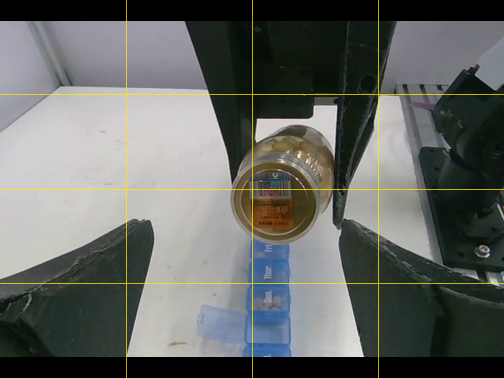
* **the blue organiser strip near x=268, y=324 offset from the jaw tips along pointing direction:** 0.016 meters
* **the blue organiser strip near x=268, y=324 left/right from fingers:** 0.021 meters right
